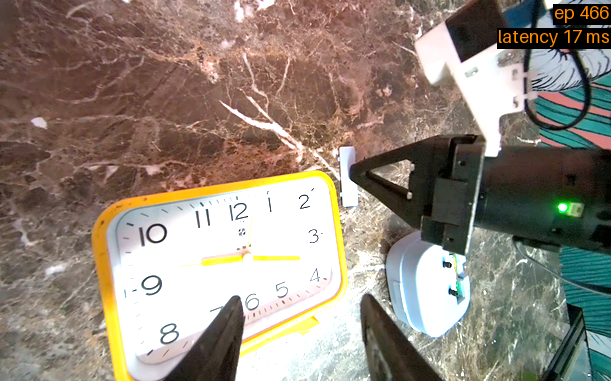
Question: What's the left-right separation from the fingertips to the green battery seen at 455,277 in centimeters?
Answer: Right 17.3 centimetres

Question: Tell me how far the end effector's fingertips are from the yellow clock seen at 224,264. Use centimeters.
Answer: ~6.7 centimetres

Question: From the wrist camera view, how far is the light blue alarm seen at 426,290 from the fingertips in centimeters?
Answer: ~18.0 centimetres

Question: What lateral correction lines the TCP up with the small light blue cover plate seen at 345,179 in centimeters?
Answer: Right 4.8 centimetres

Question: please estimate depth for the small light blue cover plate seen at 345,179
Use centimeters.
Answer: ~22.4 centimetres

